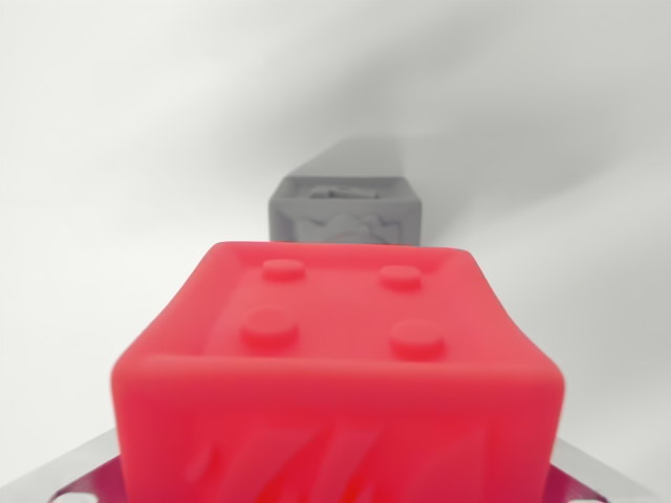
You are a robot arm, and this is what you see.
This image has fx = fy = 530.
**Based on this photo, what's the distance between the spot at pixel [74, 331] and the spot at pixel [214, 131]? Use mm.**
120 mm

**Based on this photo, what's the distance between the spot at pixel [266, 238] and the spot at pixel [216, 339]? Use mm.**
173 mm

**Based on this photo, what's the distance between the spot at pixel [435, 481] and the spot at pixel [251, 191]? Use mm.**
184 mm

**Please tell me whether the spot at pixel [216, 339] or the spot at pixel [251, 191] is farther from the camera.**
The spot at pixel [251, 191]

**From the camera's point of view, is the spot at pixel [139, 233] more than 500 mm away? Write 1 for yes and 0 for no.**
0

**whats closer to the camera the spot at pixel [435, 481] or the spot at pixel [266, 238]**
The spot at pixel [435, 481]

